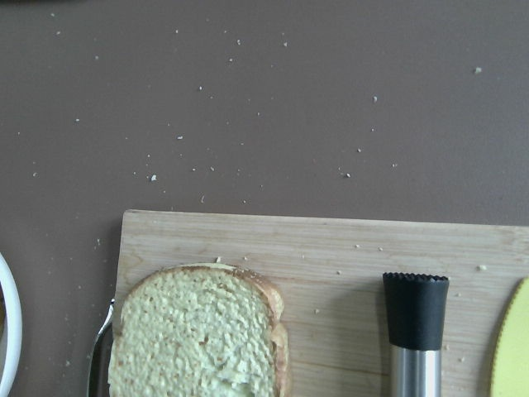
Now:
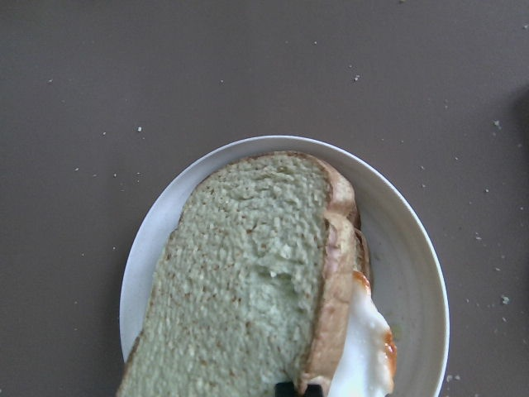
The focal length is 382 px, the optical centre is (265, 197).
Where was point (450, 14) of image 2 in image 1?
[97, 144]
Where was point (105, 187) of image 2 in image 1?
out of view
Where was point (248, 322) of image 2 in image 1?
out of view
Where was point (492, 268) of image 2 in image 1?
[66, 340]
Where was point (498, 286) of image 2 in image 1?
[66, 353]
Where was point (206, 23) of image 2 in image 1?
out of view
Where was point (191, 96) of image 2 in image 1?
out of view
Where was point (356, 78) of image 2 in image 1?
[33, 174]
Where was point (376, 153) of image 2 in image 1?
[29, 238]
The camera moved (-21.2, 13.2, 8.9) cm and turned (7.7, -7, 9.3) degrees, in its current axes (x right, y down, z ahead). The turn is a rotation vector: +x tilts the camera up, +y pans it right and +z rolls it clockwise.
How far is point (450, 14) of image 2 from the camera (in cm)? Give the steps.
In image 1: (97, 144)
Lens distortion: small
Corrected for the turn = (97, 144) rotated by (-7.7, 7, -9.3) degrees = (149, 219)
Disparity in x = 149 - 450 = -301 px
Pixels from centre = 149 - 265 = -116 px
Depth = (focal length * move right - pixels from centre * move ahead) / disparity = (382 * (-21.2) - (-116) * 8.9) / (-301) = (-8098.4 - (-1032.4)) / (-301) = -7066 / (-301) = 23.5 cm
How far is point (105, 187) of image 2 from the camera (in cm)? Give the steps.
In image 1: out of view, so can't triangulate
Estimated depth: about 32.5 cm
